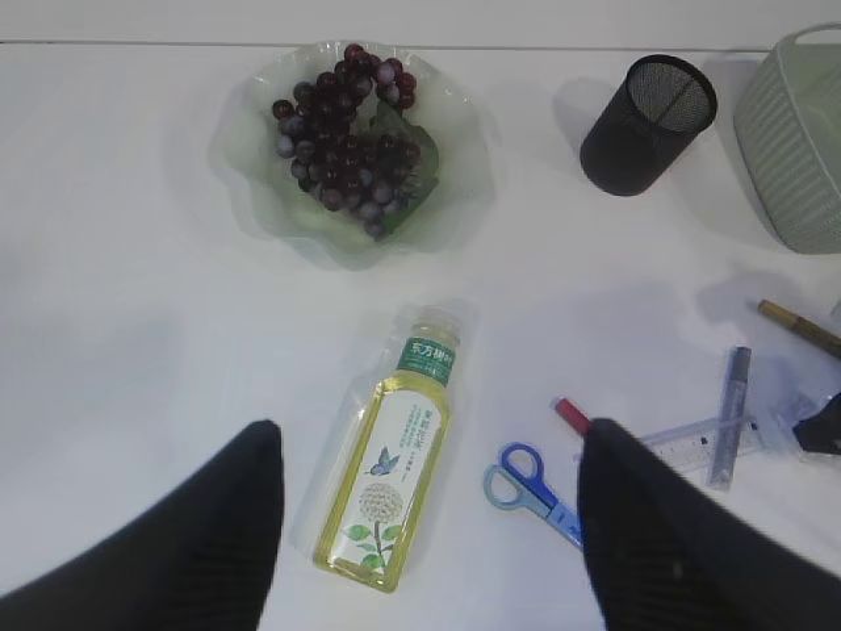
If we only count the gripper's forward direction, how far is the bottle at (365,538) from the fingertips? Measure in cm. Answer in a sentence.
The bottle is 23.3 cm ahead.

My hand camera: how far up or down to the bottle from my aim? Measure in cm. Answer in a sentence.
The bottle is 22.5 cm down.

Relative to my fingertips, how far to the side is the bottle? Measure in cm. Tell me briefly.
About 4.0 cm left, I think.

